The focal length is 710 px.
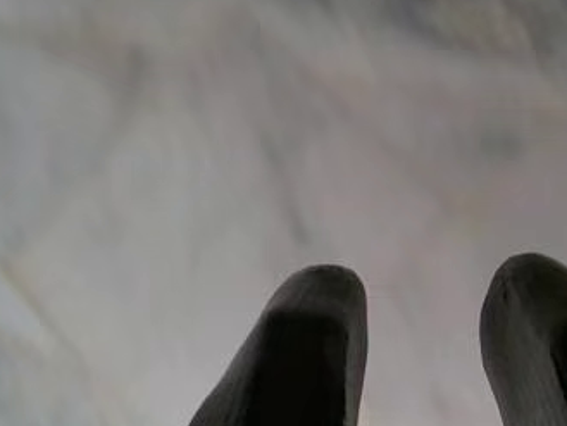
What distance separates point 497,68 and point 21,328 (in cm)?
60.4

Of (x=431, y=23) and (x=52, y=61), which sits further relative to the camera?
(x=52, y=61)

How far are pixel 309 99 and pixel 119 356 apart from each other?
351 mm

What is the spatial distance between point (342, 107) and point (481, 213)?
0.603 feet

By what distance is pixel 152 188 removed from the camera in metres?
0.809

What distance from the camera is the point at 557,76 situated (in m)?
0.641

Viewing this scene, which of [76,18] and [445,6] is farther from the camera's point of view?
[76,18]

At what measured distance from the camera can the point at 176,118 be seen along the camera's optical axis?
2.654ft

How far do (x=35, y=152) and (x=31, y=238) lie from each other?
10.1cm

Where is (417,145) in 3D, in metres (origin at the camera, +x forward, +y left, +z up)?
(0.681, -0.132, 0.065)

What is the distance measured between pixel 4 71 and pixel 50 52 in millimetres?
64

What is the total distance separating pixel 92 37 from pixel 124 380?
394 millimetres

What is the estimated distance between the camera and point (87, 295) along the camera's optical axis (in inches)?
32.40

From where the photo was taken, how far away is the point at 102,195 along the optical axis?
32.65 inches

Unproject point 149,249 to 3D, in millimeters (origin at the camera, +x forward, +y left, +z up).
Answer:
(801, 146, -41)

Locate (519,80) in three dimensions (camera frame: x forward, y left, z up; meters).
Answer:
(0.655, -0.226, 0.127)

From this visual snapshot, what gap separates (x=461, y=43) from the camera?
690mm

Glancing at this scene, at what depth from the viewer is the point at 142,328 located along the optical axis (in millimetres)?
793

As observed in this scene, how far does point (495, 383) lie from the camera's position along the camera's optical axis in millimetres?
94

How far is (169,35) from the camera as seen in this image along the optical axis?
826 millimetres
